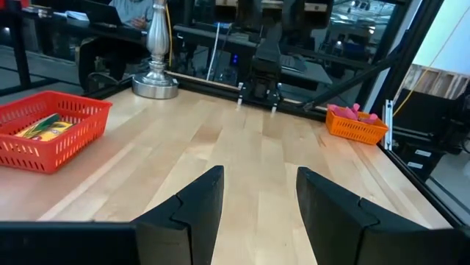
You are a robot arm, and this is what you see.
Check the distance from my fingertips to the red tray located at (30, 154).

roughly 0.322 meters

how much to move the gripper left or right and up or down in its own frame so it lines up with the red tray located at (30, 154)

left: 0.267 meters, then down: 0.067 meters

